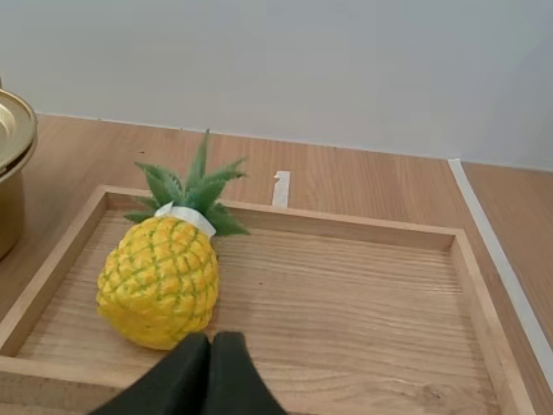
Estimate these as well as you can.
The spot at (37, 170) has a depth from the camera of 40.4 cm.
The z-distance from the camera to the spot at (545, 321) is 31.2 cm.
Judging by eye, the spot at (416, 109) is 46.0 cm from the camera.
From where the picture was taken, the spot at (496, 133) is about 46.8 cm away.
The camera is separated from the spot at (482, 86) by 44.3 cm.
